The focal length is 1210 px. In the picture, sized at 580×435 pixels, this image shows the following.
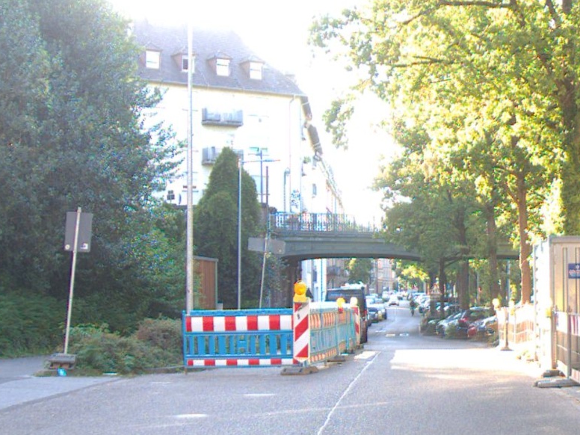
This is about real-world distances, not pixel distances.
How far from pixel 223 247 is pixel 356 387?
36.3 metres

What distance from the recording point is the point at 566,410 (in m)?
13.0

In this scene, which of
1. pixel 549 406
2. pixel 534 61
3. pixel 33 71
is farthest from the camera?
pixel 33 71

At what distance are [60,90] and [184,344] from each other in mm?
6811

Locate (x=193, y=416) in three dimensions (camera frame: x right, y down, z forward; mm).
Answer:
(-1077, 2129, 13696)

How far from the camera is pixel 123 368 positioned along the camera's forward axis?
21.4 metres

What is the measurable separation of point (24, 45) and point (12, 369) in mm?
8627

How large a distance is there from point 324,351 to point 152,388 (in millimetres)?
5686

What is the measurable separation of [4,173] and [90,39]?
22.4 ft

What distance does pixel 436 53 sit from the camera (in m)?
25.4

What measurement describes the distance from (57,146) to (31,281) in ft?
11.4

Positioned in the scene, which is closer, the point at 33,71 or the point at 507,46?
the point at 507,46

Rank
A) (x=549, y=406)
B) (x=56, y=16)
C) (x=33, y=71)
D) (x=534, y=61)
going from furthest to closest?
(x=56, y=16) → (x=33, y=71) → (x=534, y=61) → (x=549, y=406)

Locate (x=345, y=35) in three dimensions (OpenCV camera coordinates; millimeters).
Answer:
(1165, -3573, 25109)

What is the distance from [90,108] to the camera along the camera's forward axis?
111 ft

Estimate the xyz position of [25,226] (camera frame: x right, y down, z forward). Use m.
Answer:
(-6.40, 0.23, 30.63)

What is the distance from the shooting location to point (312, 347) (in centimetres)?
2119

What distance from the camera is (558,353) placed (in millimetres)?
19479

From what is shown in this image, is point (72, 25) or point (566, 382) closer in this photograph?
point (566, 382)

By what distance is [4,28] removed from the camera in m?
28.9

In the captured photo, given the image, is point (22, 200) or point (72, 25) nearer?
point (22, 200)

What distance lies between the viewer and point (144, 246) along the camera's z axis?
31.8 metres

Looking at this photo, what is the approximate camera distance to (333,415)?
43.5 ft
